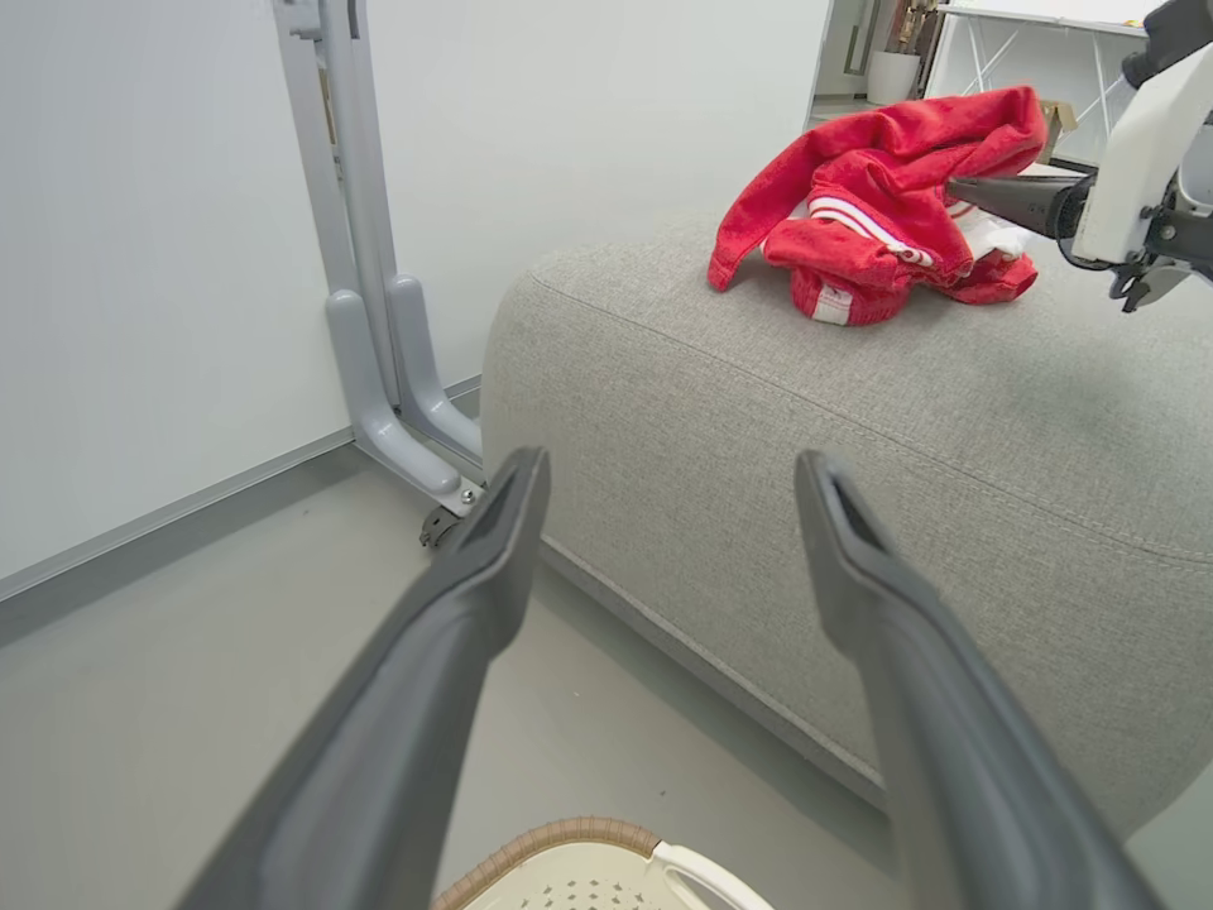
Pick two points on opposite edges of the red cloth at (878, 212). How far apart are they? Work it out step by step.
True size ≈ 13.1 cm
Endpoints: (862, 113), (895, 312)
Apparent size = √((895 − 862)² + (312 − 113)²) = 202 px
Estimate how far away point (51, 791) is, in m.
0.43
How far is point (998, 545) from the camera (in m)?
0.31
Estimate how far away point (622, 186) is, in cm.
92.8
